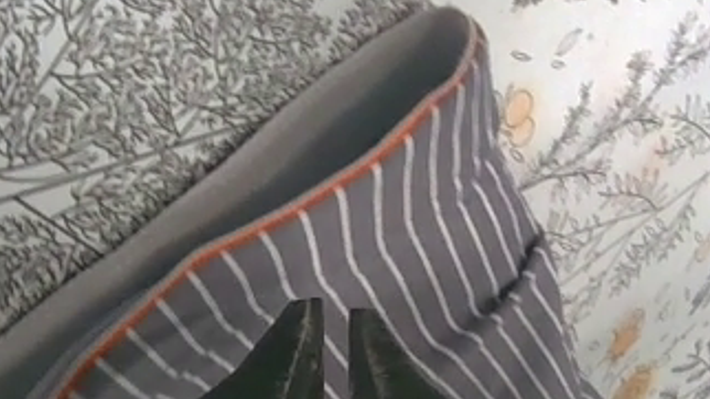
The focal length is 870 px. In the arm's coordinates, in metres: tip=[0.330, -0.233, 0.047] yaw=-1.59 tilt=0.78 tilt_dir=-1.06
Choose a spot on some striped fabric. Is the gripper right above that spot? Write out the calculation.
Striped fabric: pixel (426, 236)
Spot straight below the gripper: (242, 256)
Gap right in the image ≈ 0.049 m
Gap up in the image ≈ -0.014 m, after correcting for the viewing angle (in raw pixels, the point is above the landing spot)
Image right, in the arm's axes = (cos(yaw), sin(yaw)) = (cos(-1.59), sin(-1.59)) = (-0.019, -1.000)
Image up, in the arm's axes = (-sin(yaw), cos(yaw)) = (1.000, -0.019)
Move = gap right × image right + gap up × image up = 0.049 × (-0.019, -1.000) + (-0.014) × (1.000, -0.019) = (-0.015, -0.049) m
Target = tip + move = (0.330, -0.233) + (-0.015, -0.049) = (0.315, -0.282) m
Distance to move = √((-0.015)² + (-0.049)²) = 0.051 m
Lined up (within 0.02 m)? 0.051 ≥ 0.02, so no
